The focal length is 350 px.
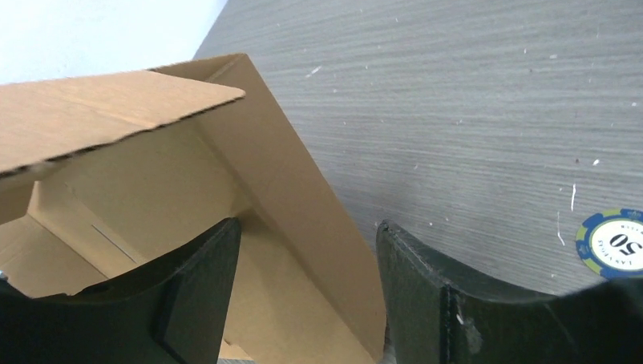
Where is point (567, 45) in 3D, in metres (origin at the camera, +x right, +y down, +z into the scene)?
(0.175, -0.097, 0.249)

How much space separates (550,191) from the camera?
214 mm

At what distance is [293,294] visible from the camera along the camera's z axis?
0.565 feet

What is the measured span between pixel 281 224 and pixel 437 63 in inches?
9.39

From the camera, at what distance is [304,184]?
18.0 centimetres

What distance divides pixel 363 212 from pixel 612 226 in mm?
159

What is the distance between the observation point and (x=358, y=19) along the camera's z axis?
423 mm

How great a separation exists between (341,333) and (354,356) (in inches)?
0.94

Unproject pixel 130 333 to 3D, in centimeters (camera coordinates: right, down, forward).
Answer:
(-3.4, 2.7, 6.0)

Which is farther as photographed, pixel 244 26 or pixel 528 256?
pixel 244 26

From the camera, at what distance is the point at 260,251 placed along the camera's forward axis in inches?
6.23

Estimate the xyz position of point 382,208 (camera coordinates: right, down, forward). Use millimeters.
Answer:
(49, 22, 282)

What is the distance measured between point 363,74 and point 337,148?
9.1 centimetres

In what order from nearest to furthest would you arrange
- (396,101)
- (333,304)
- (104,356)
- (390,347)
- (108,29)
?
1. (104,356)
2. (333,304)
3. (390,347)
4. (396,101)
5. (108,29)

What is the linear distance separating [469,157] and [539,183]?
5.0 cm

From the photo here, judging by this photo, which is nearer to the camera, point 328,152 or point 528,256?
point 528,256

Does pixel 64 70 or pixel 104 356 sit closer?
pixel 104 356

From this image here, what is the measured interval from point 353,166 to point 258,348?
0.587 ft

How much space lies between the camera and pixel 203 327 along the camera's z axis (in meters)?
0.10

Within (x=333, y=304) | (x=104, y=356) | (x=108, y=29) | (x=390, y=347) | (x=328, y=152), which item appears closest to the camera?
(x=104, y=356)

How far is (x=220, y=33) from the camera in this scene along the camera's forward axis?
70.4cm

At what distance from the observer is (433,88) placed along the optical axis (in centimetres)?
30.6

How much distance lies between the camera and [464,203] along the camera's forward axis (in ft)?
0.80
